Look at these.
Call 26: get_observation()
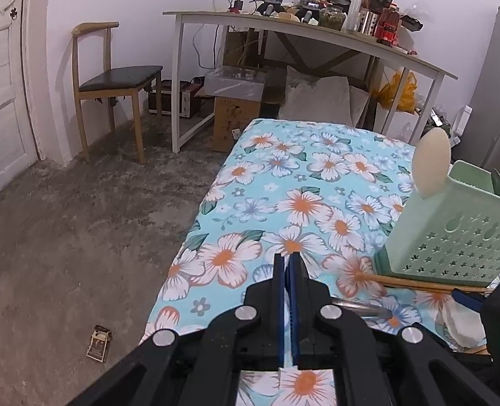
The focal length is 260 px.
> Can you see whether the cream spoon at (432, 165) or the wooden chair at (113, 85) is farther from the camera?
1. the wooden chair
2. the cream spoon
1. the wooden chair
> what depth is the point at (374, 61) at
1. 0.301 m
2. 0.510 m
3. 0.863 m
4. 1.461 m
4. 1.461 m
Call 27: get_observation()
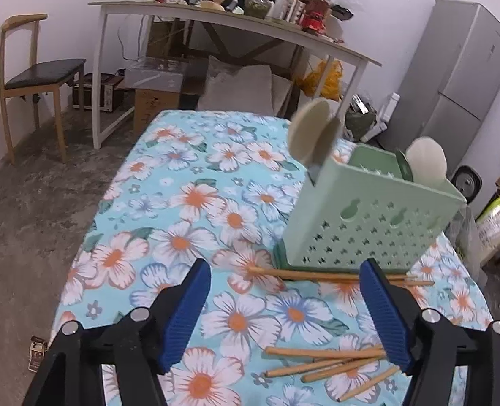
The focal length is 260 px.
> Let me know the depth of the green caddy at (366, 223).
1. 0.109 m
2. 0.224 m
2. 0.224 m
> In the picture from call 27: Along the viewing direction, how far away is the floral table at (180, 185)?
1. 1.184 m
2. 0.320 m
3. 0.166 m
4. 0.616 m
2. 0.320 m
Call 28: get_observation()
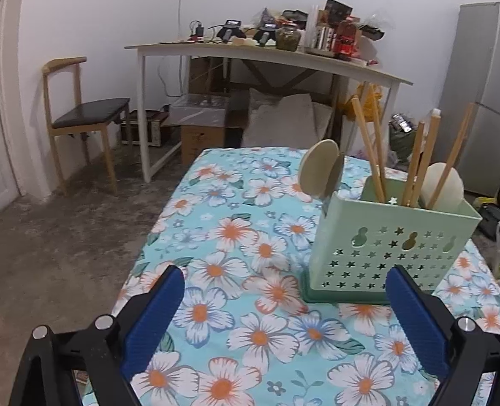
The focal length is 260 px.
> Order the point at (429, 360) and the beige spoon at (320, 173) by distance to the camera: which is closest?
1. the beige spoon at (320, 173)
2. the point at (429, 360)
2. the point at (429, 360)
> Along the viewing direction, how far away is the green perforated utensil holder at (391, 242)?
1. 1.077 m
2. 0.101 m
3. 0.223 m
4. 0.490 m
3. 0.223 m
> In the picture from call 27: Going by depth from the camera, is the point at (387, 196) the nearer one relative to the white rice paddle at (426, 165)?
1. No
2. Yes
2. Yes
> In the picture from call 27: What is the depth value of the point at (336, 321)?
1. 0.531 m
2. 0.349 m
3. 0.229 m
3. 0.229 m
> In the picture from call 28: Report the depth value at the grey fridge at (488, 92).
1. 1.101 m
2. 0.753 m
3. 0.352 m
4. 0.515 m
1. 1.101 m
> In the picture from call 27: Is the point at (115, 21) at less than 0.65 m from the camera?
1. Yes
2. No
2. No
